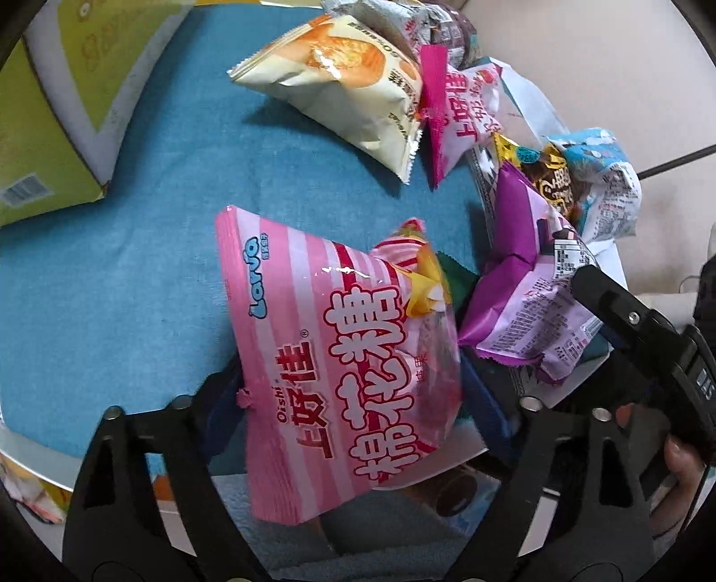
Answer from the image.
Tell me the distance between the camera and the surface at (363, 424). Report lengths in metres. 0.079
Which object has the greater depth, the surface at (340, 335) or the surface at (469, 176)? surface at (469, 176)
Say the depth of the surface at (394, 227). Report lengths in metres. 0.163
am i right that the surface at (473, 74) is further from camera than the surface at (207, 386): yes
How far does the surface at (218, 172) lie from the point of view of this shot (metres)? 0.132
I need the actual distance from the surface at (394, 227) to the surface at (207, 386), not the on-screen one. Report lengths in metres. 0.130
